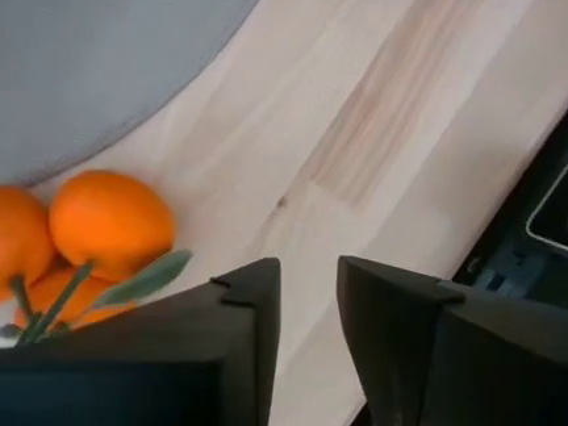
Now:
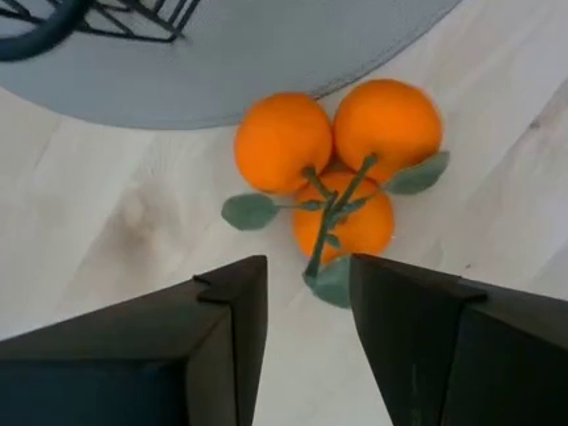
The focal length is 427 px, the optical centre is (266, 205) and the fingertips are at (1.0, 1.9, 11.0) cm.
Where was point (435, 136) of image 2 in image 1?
[163, 233]
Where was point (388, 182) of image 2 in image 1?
[105, 293]
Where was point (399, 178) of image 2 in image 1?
[116, 289]
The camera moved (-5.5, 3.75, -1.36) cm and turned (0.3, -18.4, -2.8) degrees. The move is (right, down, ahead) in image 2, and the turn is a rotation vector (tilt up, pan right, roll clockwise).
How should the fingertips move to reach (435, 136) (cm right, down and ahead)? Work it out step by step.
In image 1: (163, 233)
Lens distortion: small
Without the rotation = (163, 233) rotated by (-0.3, 18.4, 2.8) degrees = (301, 233)
Parallax in x = 301 - 435 = -134 px
Pixels from centre = 301 - 266 = 35 px
Depth = (focal length · move right - pixels from centre · move ahead) / parallax = (427 · (-5.5) - 35 · (-1.36)) / (-134) = (-2348.5 - (-47.6)) / (-134) = -2300.9 / (-134) = 17.2 cm
Right of the camera = (x - centre x) · depth / focal length = (435 - 266) · 17.2 / 427 = 6.8 cm
Down from the camera = (y - centre y) · depth / focal length = (136 - 205) · 17.2 / 427 = -2.8 cm
Offset = (right, down, depth) - fingertips = (6.8, -2.8, 17.2) - (1.0, 1.9, 11.0) = (5.8, -4.7, 6.2) cm
Is that point where the fingertips would close? no
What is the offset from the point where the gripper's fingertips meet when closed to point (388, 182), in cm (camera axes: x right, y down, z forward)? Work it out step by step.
In image 1: (105, 293)
Lens distortion: small
Without the rotation = (105, 293) rotated by (-0.3, 18.4, 2.8) degrees = (245, 285)
Parallax in x = 245 - 388 = -143 px
Pixels from centre = 245 - 266 = -21 px
Depth = (focal length · move right - pixels from centre · move ahead) / parallax = (427 · (-5.5) - (-21) · (-1.36)) / (-143) = (-2348.5 - 28.56) / (-143) = -2377.06 / (-143) = 16.6 cm
Right of the camera = (x - centre x) · depth / focal length = (388 - 266) · 16.6 / 427 = 4.7 cm
Down from the camera = (y - centre y) · depth / focal length = (182 - 205) · 16.6 / 427 = -0.9 cm
Offset = (right, down, depth) - fingertips = (4.7, -0.9, 16.6) - (1.0, 1.9, 11.0) = (3.7, -2.8, 5.6) cm
Is that point where the fingertips would close? no
